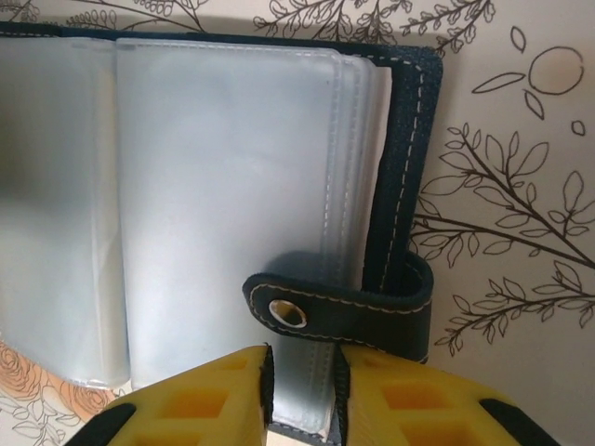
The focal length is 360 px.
**How far away from the viewer does the spot at x=480, y=171 sit, in metres? Number only.**
0.077

**Which is further into the scene, the spot at x=288, y=262 or the spot at x=152, y=323?**
spot at x=152, y=323

**Find the real distance, not the image one, between the spot at x=482, y=204 and the spot at x=288, y=262. Report lengths in metres. Number only.**
0.044

**Find the depth of the spot at x=298, y=76. Report lengths in metres. Number only.**
0.072

**Estimate how far from the lens the spot at x=482, y=204 is. Report lengths in metres. Number only.**
0.078

**the depth at the spot at x=151, y=114, in metres? Number only.**
0.087

